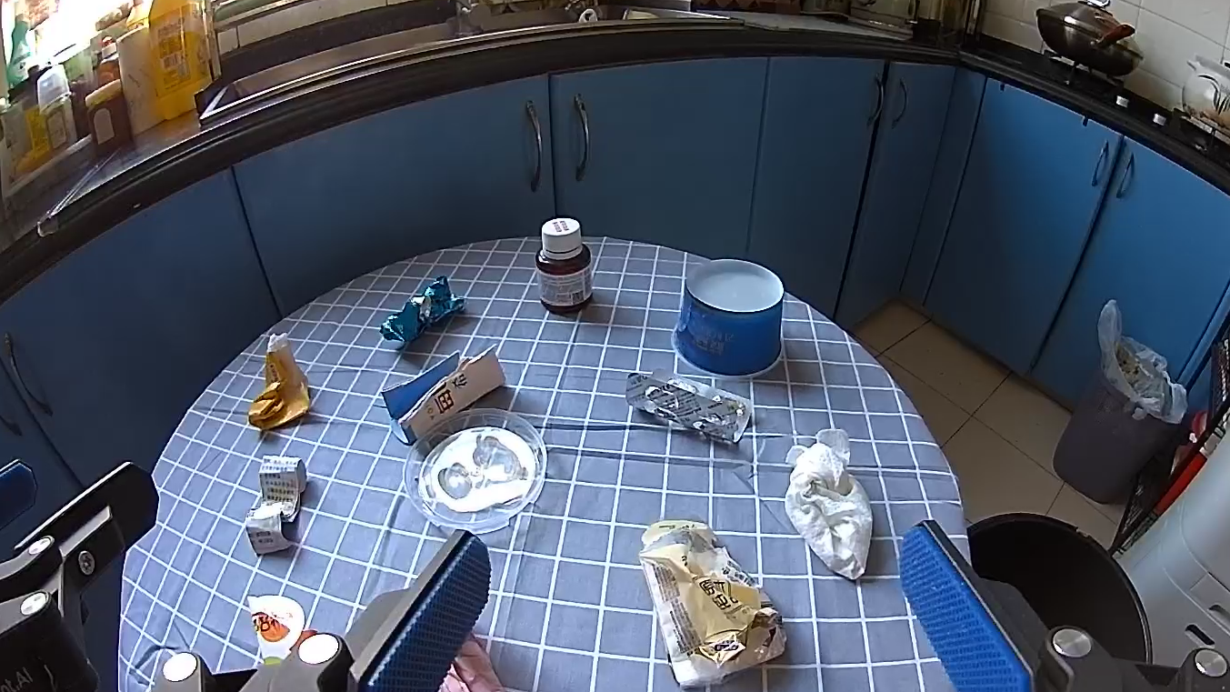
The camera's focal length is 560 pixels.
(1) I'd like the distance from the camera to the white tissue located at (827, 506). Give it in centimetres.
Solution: ~29.3 centimetres
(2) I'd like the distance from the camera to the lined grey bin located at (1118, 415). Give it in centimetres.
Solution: ~94.4 centimetres
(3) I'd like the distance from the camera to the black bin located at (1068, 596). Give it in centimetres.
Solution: ~39.5 centimetres
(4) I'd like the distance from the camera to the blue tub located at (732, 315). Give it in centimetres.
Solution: ~37.4 centimetres
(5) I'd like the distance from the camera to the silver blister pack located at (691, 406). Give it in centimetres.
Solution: ~33.8 centimetres
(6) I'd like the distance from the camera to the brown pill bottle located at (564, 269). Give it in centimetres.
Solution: ~41.9 centimetres
